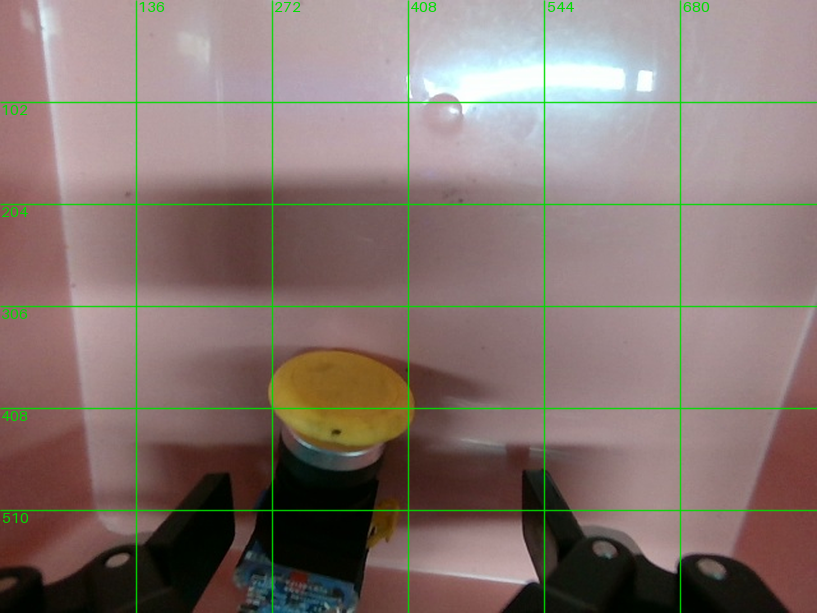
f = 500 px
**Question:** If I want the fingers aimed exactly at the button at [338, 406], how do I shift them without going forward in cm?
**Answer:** Approximately 0.8 centimeters left and 3.8 centimeters up.

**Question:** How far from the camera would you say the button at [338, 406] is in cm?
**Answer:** Close to 12.9 centimeters.

